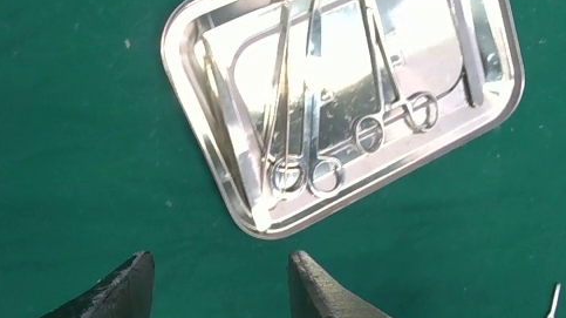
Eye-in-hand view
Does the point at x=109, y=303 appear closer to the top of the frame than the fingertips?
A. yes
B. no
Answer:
B
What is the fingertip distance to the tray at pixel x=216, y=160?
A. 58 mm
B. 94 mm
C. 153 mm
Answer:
C
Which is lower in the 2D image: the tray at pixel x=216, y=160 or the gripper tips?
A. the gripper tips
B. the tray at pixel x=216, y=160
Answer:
A
